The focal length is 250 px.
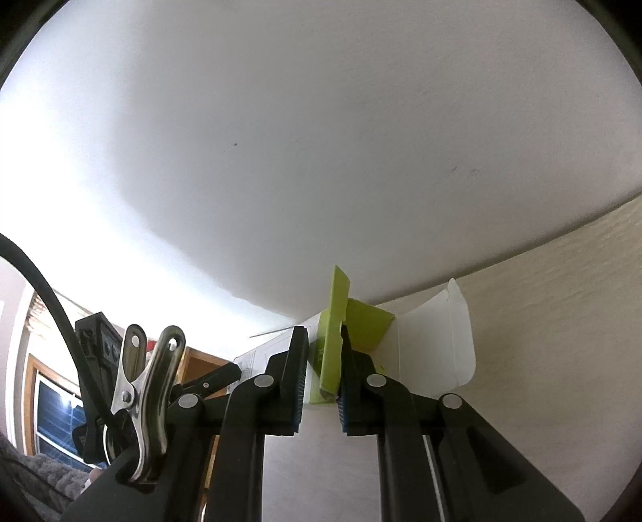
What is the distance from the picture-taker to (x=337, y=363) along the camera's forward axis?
95 millimetres

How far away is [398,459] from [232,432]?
44 millimetres

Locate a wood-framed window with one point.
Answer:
[52, 406]

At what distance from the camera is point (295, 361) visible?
9.6 centimetres

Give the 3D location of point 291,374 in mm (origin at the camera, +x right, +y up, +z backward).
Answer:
(-12, -40, -87)

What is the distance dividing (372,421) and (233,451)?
4.4 centimetres

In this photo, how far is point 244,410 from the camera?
62 mm

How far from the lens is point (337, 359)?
0.317ft

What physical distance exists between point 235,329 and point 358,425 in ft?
1.879

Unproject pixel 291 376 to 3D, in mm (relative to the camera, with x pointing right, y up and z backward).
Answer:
(-12, -40, -87)

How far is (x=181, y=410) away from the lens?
2.38 inches

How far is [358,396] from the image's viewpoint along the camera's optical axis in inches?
3.06

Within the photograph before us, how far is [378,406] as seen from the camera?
0.074 m

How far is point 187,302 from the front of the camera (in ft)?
1.645

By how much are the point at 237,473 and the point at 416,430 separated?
5.1cm
